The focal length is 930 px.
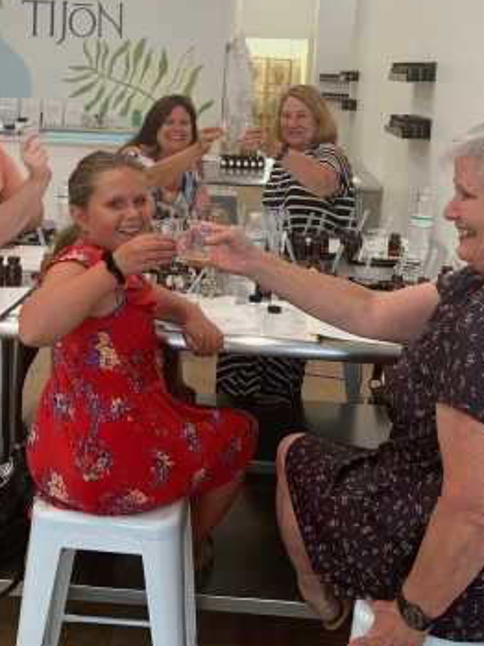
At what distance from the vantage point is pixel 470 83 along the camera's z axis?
2.95m

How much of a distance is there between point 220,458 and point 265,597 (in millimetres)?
418

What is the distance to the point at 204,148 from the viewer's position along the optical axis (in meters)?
3.58

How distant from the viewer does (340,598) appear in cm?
198

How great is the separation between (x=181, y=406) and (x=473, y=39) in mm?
1572

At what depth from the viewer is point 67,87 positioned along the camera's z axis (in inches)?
327

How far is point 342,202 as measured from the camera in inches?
132

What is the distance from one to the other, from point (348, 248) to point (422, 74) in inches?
44.2

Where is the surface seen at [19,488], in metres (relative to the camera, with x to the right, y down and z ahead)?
(-0.56, 0.41, 2.35)

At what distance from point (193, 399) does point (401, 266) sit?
83cm

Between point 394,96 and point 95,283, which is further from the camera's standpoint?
point 394,96

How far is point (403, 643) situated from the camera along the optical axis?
1592mm

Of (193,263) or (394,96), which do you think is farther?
(394,96)

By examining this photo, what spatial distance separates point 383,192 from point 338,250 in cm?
260

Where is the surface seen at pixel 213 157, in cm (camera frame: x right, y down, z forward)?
(-21, -125, 691)

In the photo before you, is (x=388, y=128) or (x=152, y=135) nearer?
(x=152, y=135)

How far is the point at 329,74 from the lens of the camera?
9964 millimetres

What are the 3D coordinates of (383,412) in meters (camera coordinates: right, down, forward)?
(0.47, 0.29, 3.23)

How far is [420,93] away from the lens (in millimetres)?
3934

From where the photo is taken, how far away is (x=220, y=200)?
5.31 m

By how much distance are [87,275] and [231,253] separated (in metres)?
0.30

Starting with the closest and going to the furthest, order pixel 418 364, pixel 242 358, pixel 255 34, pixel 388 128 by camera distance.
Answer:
pixel 418 364 < pixel 242 358 < pixel 388 128 < pixel 255 34

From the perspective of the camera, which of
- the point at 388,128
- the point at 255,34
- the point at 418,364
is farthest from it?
the point at 255,34
